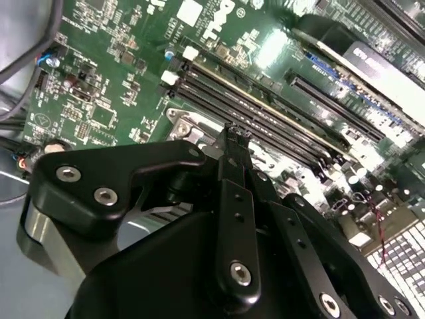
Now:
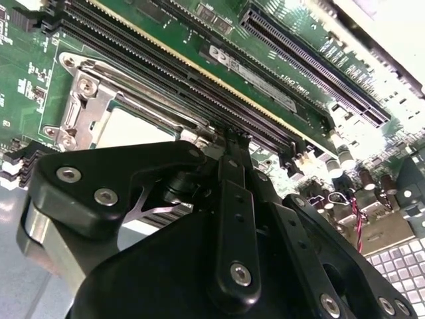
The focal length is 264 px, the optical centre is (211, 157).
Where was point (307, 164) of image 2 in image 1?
[334, 173]
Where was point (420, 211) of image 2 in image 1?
[418, 201]
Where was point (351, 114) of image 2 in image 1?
[359, 136]
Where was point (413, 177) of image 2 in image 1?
[408, 178]
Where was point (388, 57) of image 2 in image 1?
[386, 97]
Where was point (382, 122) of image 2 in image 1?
[380, 139]
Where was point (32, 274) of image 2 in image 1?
hidden
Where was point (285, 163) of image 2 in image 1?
[318, 173]
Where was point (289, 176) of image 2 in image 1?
[322, 183]
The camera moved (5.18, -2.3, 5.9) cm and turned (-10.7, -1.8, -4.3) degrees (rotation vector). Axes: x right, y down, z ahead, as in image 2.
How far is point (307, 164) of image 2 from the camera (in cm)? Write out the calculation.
In image 1: (334, 173)
Lens distortion: small
Without the rotation = (334, 173) rotated by (10.7, 1.8, 4.3) degrees = (345, 133)
Disparity in x = 345 - 307 = 38 px
Pixels from centre = 345 - 211 = 134 px
Depth = (focal length * move right - pixels from centre * move ahead) / disparity = (264 * 5.18 - 134 * 5.9) / 38 = (1367.52 - 790.6) / 38 = 576.92 / 38 = 15.2 cm
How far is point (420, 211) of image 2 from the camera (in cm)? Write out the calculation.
In image 1: (418, 201)
Lens distortion: small
Without the rotation = (418, 201) rotated by (10.7, 1.8, 4.3) degrees = (425, 168)
Disparity in y = 168 - 211 = -43 px
Pixels from centre = 168 - 157 = 11 px
Depth = (focal length * move down - pixels from centre * move ahead) / disparity = (264 * (-2.3) - 11 * 5.9) / (-43) = (-607.2 - 64.9) / (-43) = -672.1 / (-43) = 15.6 cm
